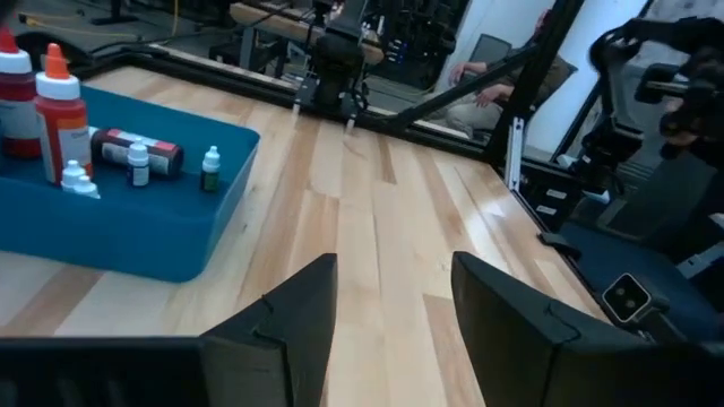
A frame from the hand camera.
**Question:** As seen in the photo, which lies farther from the camera: the spot at pixel <363, 121> or the tray at <147, 232>?
**Answer:** spot at pixel <363, 121>

**Question:** How far does the camera sit from the spot at pixel <129, 227>? Use centimeters. Leave out the unit.
**Answer:** 24.8

**Question:** How far does the camera sit from the spot at pixel <413, 137>? Use centimeters. Leave out the unit.
**Answer:** 75.2

**Question:** Which sits in front relative to the camera, the spot at pixel <686, 213> or the spot at pixel <251, 53>?
**Answer:** spot at pixel <686, 213>

**Question:** What's nearer the camera in this picture, the spot at pixel <313, 311> or the spot at pixel <261, 192>?
**Answer:** spot at pixel <313, 311>

